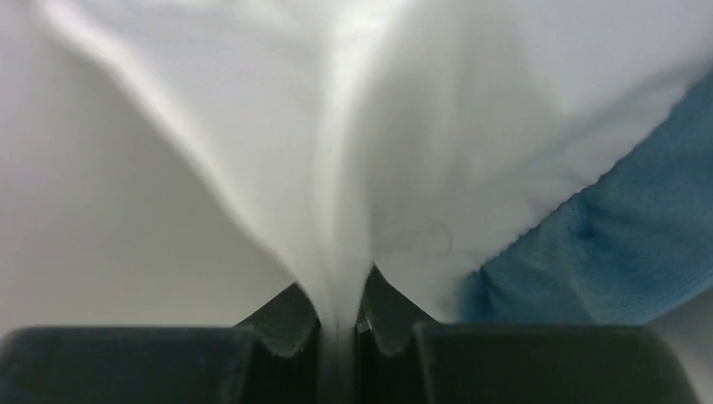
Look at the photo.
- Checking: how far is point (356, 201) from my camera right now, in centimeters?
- around 12.6 cm
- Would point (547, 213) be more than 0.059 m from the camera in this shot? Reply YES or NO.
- YES
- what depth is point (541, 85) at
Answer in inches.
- around 4.7 in
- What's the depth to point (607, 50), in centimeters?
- around 11.8 cm
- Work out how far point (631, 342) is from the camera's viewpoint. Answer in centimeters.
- around 3.4 cm
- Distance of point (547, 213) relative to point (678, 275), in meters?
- around 0.035 m
